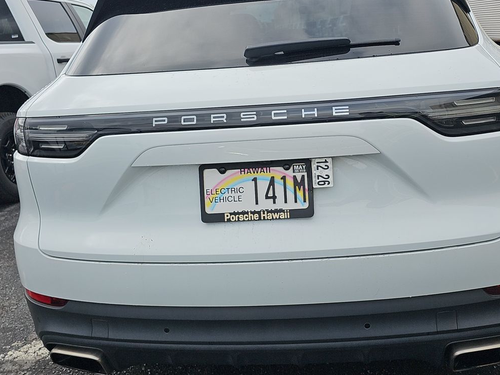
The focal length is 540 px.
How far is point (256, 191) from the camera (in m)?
1.454
